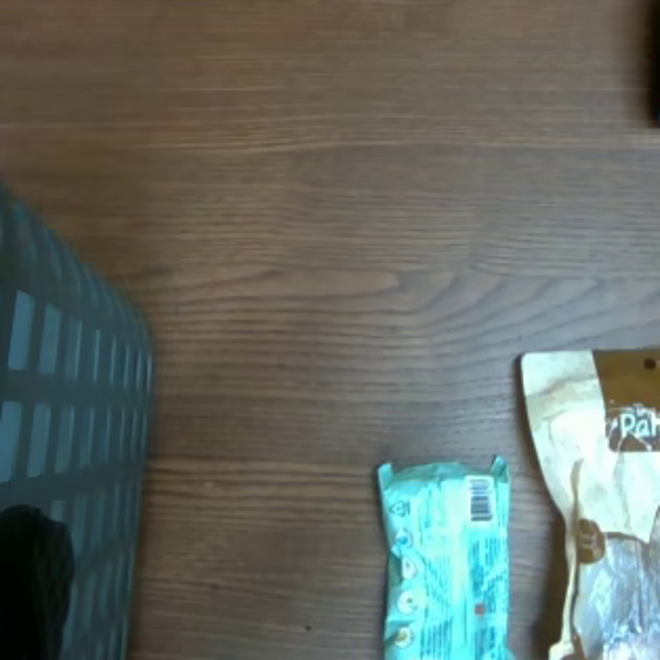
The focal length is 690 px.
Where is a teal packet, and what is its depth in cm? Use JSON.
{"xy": [446, 501], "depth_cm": 39.5}
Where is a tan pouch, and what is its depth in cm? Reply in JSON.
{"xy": [650, 419], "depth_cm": 39.1}
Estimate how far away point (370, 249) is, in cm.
44.5
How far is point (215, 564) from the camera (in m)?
0.411
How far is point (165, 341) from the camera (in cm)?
43.5
